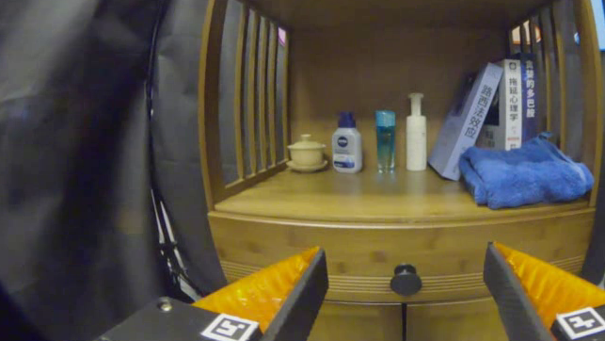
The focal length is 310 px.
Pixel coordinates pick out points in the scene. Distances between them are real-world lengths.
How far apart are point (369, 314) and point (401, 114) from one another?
19.64 inches

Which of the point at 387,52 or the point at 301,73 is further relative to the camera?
the point at 301,73

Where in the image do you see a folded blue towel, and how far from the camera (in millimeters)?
[523, 172], 317 millimeters

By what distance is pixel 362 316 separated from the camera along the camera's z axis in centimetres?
40.3

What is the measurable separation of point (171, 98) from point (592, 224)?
3.084ft

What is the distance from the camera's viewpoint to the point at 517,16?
0.433 m

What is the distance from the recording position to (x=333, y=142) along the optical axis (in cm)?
65.6

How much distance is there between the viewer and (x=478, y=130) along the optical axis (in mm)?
474

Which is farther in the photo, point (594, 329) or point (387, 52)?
point (387, 52)

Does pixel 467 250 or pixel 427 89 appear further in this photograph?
pixel 427 89

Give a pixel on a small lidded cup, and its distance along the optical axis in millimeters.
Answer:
(307, 154), 652 millimeters

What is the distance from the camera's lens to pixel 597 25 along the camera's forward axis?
47.2 centimetres

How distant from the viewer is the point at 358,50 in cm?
67.1

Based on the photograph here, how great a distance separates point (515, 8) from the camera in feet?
1.283

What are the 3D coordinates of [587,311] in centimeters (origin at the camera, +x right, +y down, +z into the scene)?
(7.6, 5.4, 5.2)

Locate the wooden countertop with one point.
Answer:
(361, 198)

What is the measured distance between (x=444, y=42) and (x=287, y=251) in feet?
2.013

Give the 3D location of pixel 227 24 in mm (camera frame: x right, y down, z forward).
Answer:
(-227, -414, 710)

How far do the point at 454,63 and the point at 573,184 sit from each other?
46.0 centimetres

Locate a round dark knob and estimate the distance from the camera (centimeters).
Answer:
[405,279], 33.1 centimeters

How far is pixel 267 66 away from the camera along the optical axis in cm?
59.7
